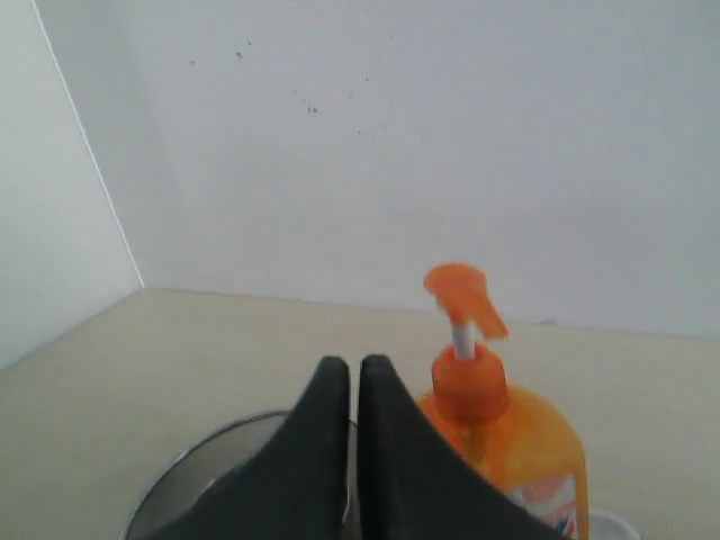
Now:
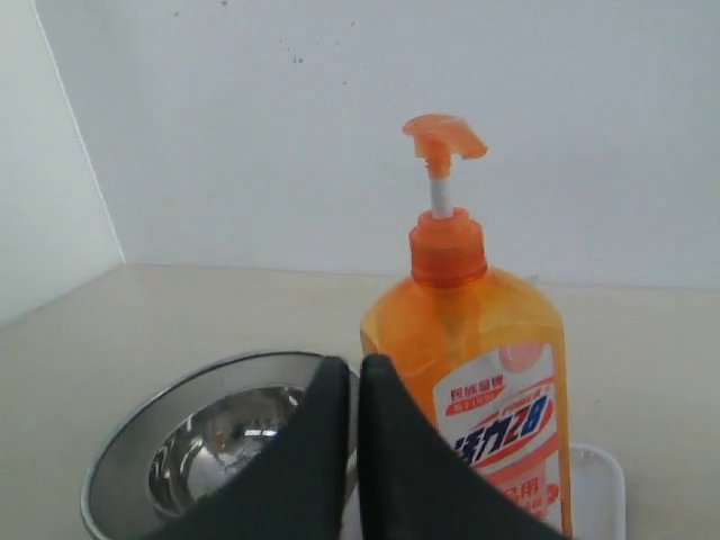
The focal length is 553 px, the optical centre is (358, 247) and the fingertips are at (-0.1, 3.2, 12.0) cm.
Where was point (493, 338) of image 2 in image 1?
[517, 474]
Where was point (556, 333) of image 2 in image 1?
[578, 464]
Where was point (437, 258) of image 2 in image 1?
[461, 398]
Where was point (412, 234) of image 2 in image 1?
[434, 369]
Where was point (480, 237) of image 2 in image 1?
[503, 375]
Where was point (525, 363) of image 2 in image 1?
[548, 495]
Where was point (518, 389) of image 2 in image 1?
[541, 517]
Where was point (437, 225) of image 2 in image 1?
[459, 366]
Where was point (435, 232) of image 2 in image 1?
[458, 373]
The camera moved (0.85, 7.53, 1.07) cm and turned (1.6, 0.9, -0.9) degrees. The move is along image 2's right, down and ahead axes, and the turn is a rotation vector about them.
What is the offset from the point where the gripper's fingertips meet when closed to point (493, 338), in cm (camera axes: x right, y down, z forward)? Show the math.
Match in image 1: (517, 474)
Lens distortion: small
Without the rotation = (517, 474) rotated by (-1.6, -0.9, 0.9) degrees = (506, 494)
Shift in y = 494 - 338 = 156 px
Pixels from centre = 494 - 247 = 247 px
Depth = (focal length * move down - pixels from centre * move ahead) / shift = (553 * 7.53 - 247 * 1.07) / 156 = (4164.09 - 264.29) / 156 = 3899.8 / 156 = 25.0 cm
Right of the camera = (x - centre x) * depth / focal length = (493 - 358) * 25.0 / 553 = 6.1 cm
Down from the camera = (y - centre y) * depth / focal length = (338 - 247) * 25.0 / 553 = 4.1 cm
From the fingertips = (right, down, depth) - fingertips = (6.1, 4.1, 25.0) - (-0.1, 3.2, 12.0) = (6.2, 0.9, 13.0) cm
Between the fingers? no
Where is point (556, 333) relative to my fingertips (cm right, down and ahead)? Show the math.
Match in image 1: (578, 464)
Lens distortion: small
Without the rotation = (578, 464) rotated by (-1.6, -0.9, 0.9) degrees = (567, 484)
Shift in y = 484 - 333 = 151 px
Pixels from centre = 484 - 247 = 237 px
Depth = (focal length * move down - pixels from centre * move ahead) / shift = (553 * 7.53 - 237 * 1.07) / 151 = (4164.09 - 253.59) / 151 = 3910.5 / 151 = 25.9 cm
Right of the camera = (x - centre x) * depth / focal length = (556 - 358) * 25.9 / 553 = 9.3 cm
Down from the camera = (y - centre y) * depth / focal length = (333 - 247) * 25.9 / 553 = 4.0 cm
From the fingertips = (right, down, depth) - fingertips = (9.3, 4.0, 25.9) - (-0.1, 3.2, 12.0) = (9.4, 0.8, 13.9) cm
Between the fingers? no
